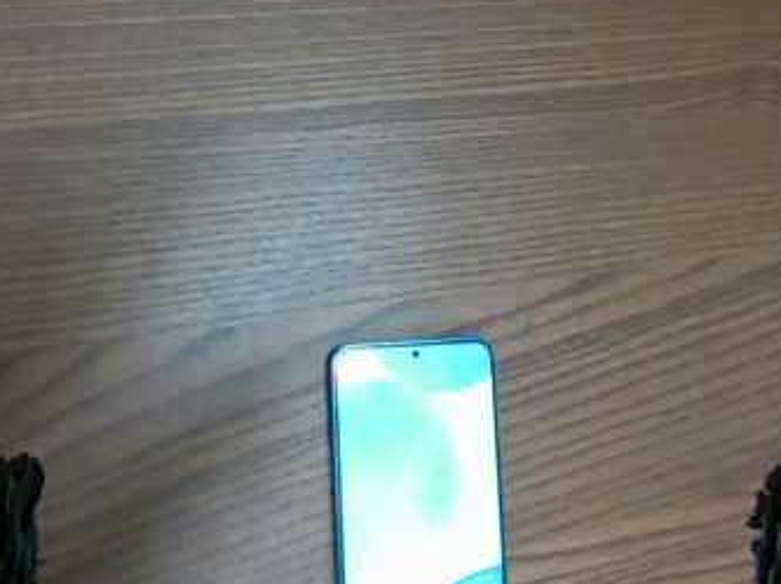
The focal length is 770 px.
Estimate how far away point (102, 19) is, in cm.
32.2
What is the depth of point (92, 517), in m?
0.30
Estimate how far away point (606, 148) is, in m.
0.39
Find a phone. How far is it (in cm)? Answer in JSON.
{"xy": [420, 571], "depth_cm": 32.8}
